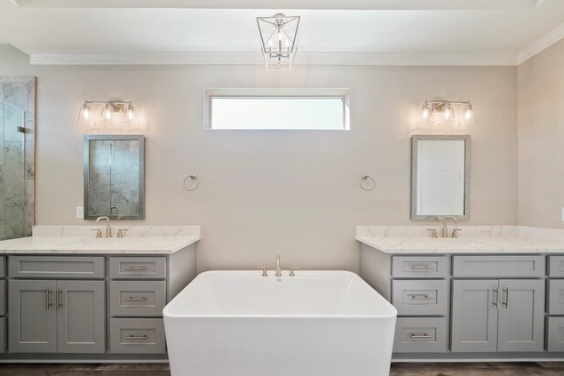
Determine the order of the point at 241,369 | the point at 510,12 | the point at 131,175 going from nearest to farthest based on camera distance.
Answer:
the point at 241,369
the point at 510,12
the point at 131,175

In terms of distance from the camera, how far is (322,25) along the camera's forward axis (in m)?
2.31

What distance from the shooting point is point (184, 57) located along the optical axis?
9.13 feet

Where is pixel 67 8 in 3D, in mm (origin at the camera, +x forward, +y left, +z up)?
(2107, 1536, 1282)

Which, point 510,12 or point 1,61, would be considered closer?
point 510,12

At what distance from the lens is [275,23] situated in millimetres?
2162

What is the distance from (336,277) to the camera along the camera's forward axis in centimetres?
252

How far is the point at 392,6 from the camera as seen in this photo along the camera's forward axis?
2087mm

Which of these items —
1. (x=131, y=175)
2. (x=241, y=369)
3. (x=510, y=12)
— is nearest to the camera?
(x=241, y=369)

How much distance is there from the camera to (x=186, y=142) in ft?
9.21

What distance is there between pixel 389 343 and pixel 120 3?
2.85m

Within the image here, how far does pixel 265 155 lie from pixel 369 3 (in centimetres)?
145

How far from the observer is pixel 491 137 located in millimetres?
2842

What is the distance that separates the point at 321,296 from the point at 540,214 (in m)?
2.07

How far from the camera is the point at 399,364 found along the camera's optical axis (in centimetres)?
222

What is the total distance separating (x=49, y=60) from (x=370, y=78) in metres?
3.06

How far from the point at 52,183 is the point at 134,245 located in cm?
126

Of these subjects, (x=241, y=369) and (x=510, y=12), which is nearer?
(x=241, y=369)

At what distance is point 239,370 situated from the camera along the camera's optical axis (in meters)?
1.74

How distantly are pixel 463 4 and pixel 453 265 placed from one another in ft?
6.14

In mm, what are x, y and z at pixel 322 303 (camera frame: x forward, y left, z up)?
(2464, -341, -965)

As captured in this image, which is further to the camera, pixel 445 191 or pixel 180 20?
pixel 445 191

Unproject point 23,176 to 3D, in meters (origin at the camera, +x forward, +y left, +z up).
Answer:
(2.80, 2.46, 0.11)
